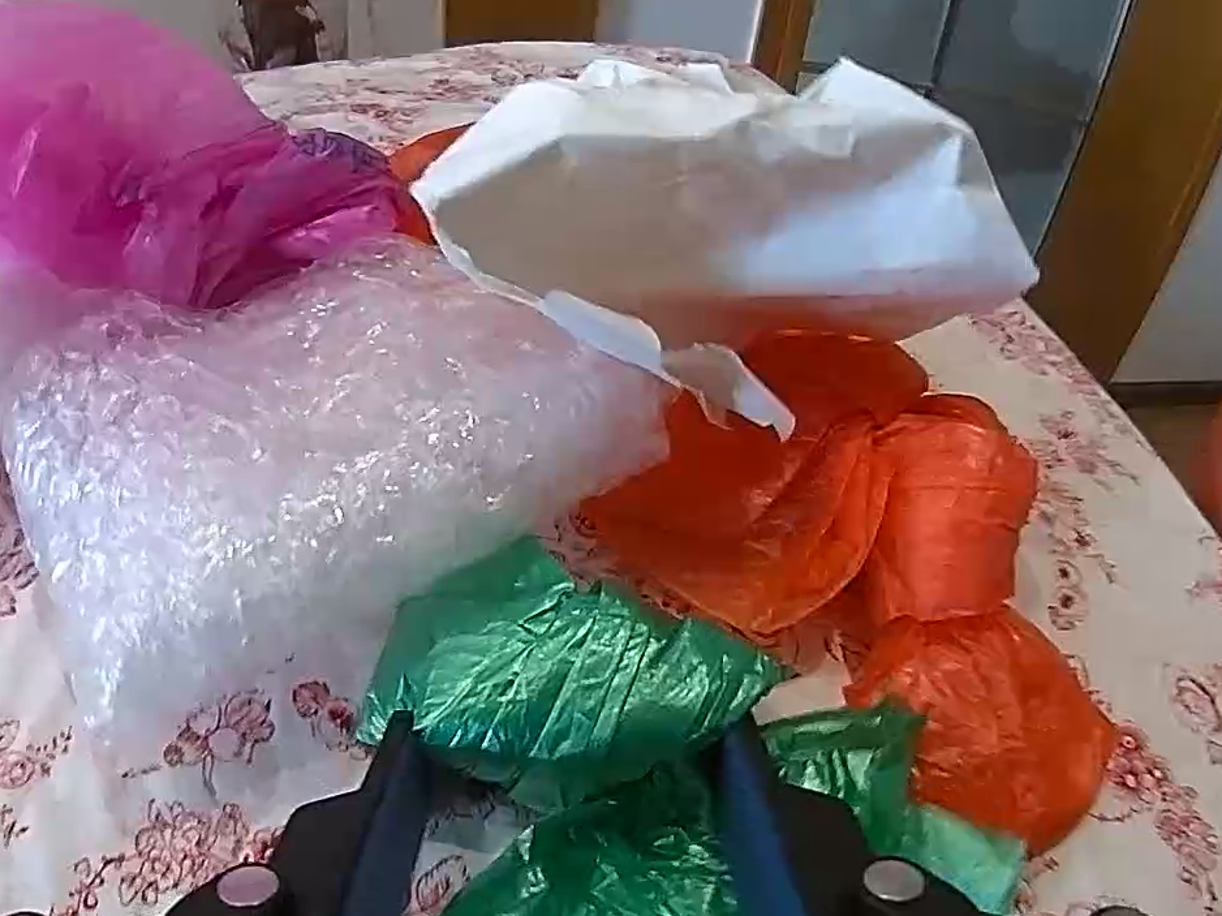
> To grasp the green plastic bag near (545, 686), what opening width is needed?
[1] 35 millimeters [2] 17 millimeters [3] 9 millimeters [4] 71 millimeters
1
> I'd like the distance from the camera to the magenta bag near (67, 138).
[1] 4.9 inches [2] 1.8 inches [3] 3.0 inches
1
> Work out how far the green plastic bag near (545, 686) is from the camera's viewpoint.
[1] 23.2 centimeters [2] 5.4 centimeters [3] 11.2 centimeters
3
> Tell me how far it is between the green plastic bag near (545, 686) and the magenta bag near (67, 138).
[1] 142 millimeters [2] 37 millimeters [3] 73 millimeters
1
